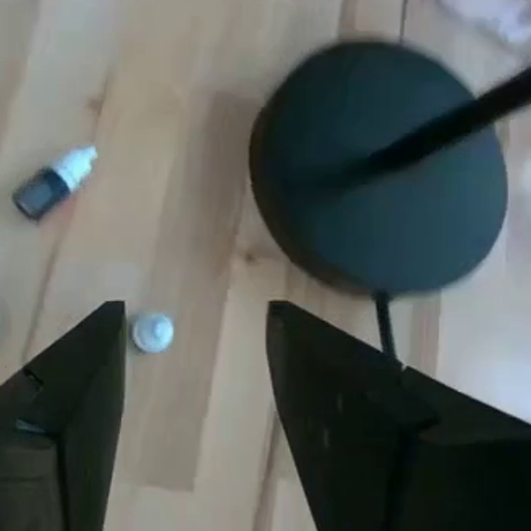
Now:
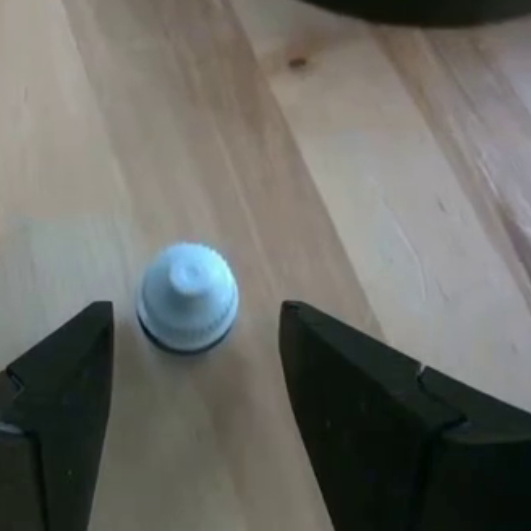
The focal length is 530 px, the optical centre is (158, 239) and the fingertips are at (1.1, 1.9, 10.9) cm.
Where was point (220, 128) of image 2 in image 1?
[202, 264]
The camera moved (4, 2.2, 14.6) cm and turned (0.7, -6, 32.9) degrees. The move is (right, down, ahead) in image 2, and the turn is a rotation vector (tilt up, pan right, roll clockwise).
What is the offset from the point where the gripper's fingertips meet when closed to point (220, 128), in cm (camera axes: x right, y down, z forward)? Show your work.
Match in image 1: (202, 264)
Lens distortion: small
With the camera's turn undone = (202, 264) rotated by (-0.7, 6, -32.9) degrees = (264, 227)
Parallax in y = 227 − 128 = 99 px
Pixels from centre = 227 − 239 = -12 px
Depth = (focal length × move down − pixels from centre × move ahead) ÷ parallax = (530 × 2.2 − (-12) × 14.6) ÷ 99 = (1166 − (-175.2)) ÷ 99 = 1341.2 ÷ 99 = 13.5 cm
Right of the camera = (x − centre x) × depth ÷ focal length = (220 − 158) × 13.5 ÷ 530 = 1.6 cm
Down from the camera = (y − centre y) × depth ÷ focal length = (128 − 239) × 13.5 ÷ 530 = -2.8 cm
Offset = (right, down, depth) − fingertips = (1.6, -2.8, 13.5) − (1.1, 1.9, 10.9) = (0.5, -4.7, 2.6) cm
Between the fingers? no
